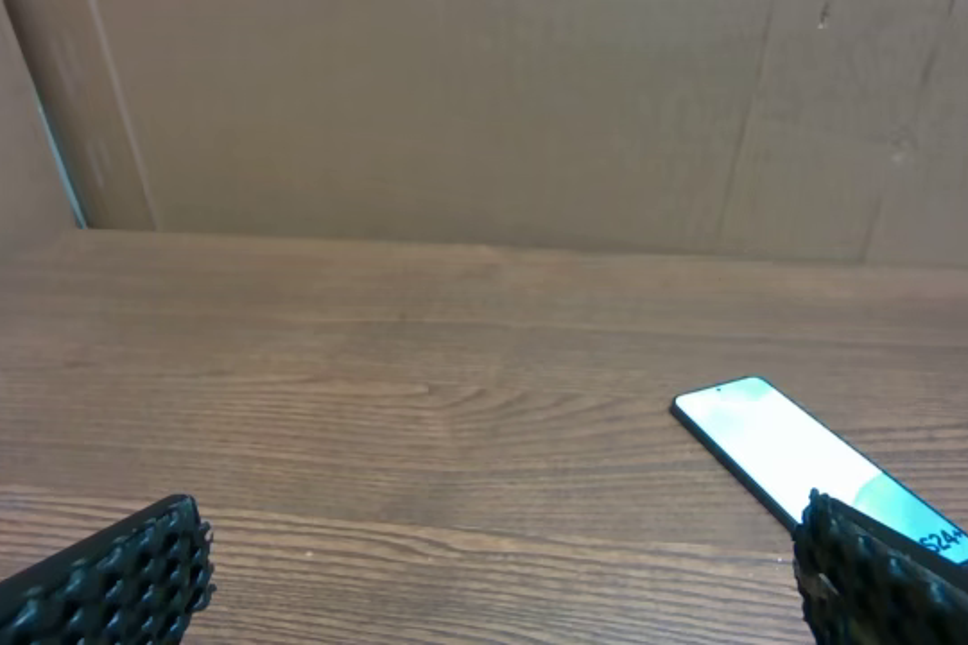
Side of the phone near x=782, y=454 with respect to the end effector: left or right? Looks like right.
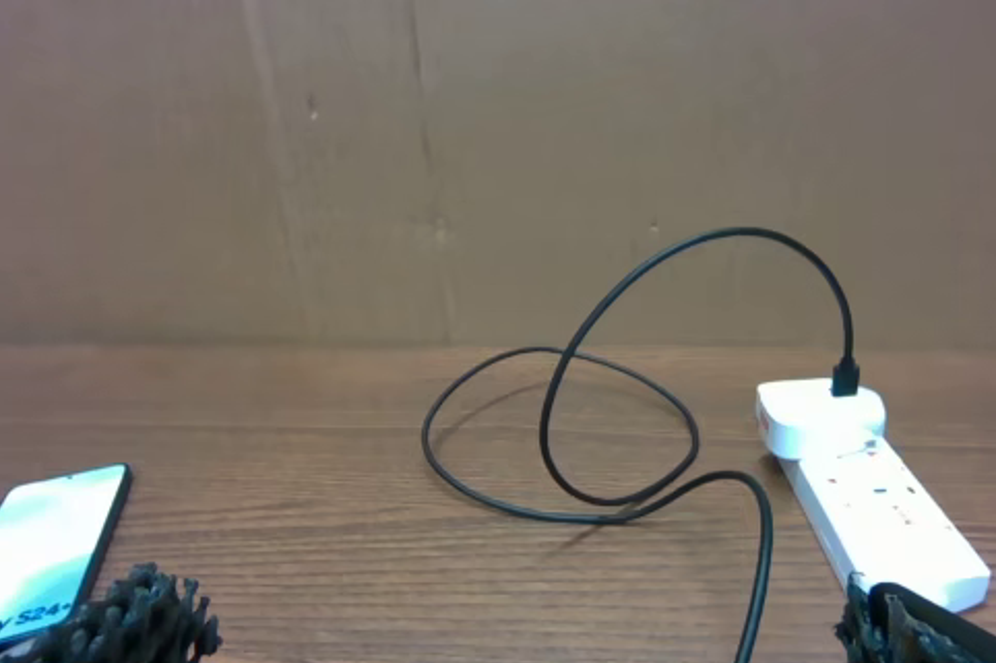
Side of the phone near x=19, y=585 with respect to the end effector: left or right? Looks like left.
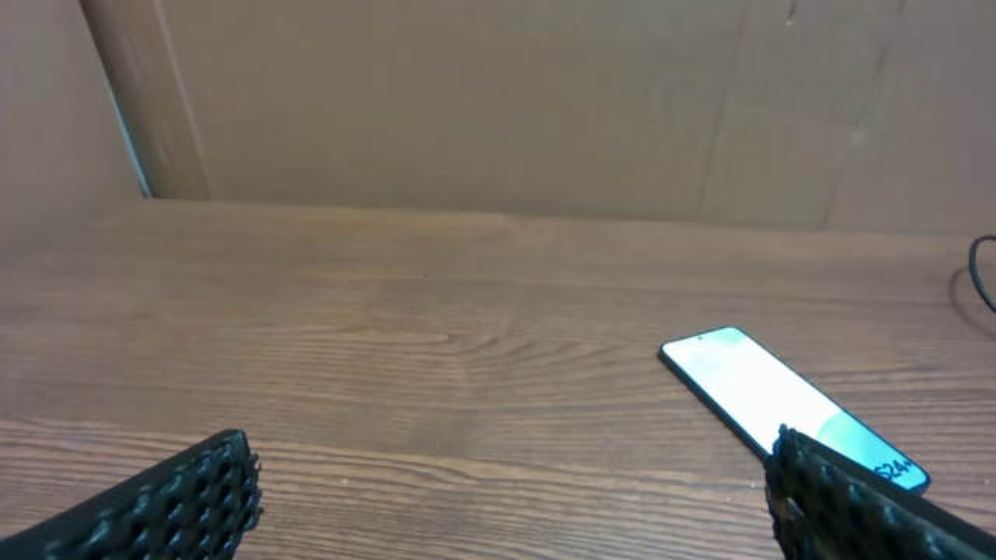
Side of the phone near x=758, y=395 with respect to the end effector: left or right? Looks like right.
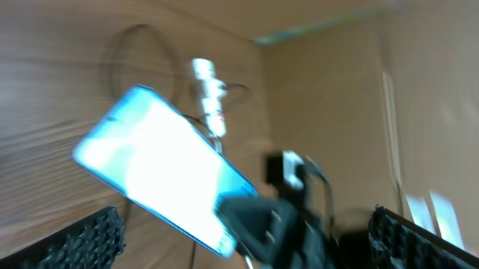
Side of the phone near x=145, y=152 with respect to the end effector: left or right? Looks like left.
